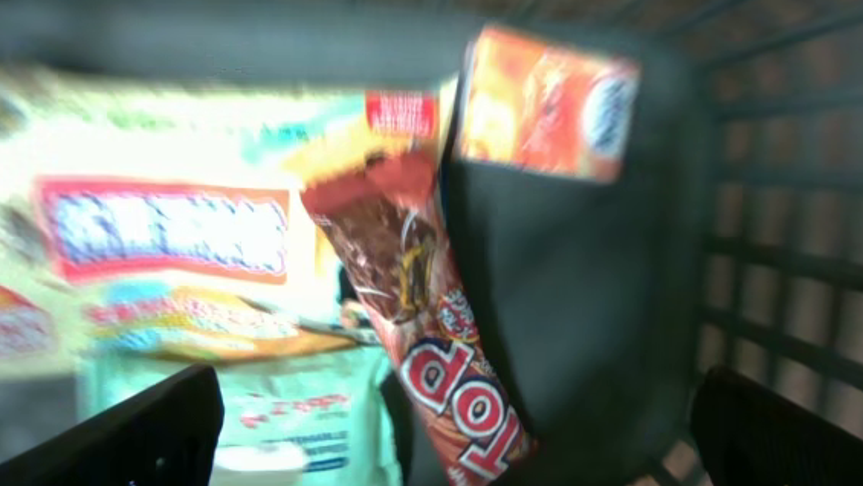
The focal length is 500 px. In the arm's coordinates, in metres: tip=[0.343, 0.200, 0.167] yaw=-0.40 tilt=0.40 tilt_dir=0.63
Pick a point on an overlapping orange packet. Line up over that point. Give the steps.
Overlapping orange packet: pixel (549, 97)
Where the gripper would land: (394, 276)
Error right in the picture ≈ 0.076 m
Error up in the picture ≈ 0.077 m
Picture right, in the arm's axes = (cos(yaw), sin(yaw)) = (cos(-0.40), sin(-0.40)) = (0.921, -0.389)
Picture up, in the arm's axes = (-sin(yaw), cos(yaw)) = (0.389, 0.921)
Move = error right × picture right + error up × picture up = 0.076 × (0.921, -0.389) + 0.077 × (0.389, 0.921) = (0.100, 0.041) m
Goal = tip + move = (0.343, 0.200) + (0.100, 0.041) = (0.443, 0.241) m
Distance to move = √(0.100² + 0.041²) = 0.108 m
Lined up before the move (within 0.02 m)? 0.108 ≥ 0.02, so no
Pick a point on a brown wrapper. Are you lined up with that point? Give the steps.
Brown wrapper: pixel (417, 324)
Where the gripper would land: (394, 276)
Error right in the picture ≈ 0.010 m
Error up in the picture ≈ -0.022 m
Picture right, in the arm's axes = (cos(yaw), sin(yaw)) = (cos(-0.40), sin(-0.40)) = (0.921, -0.389)
Picture up, in the arm's axes = (-sin(yaw), cos(yaw)) = (0.389, 0.921)
Move = error right × picture right + error up × picture up = 0.010 × (0.921, -0.389) + (-0.022) × (0.389, 0.921) = (0.001, -0.024) m
Goal = tip + move = (0.343, 0.200) + (0.001, -0.024) = (0.344, 0.176) m
Distance to move = √(0.001² + (-0.024)²) = 0.024 m
Lined up (within 0.02 m)? 0.024 ≥ 0.02, so no
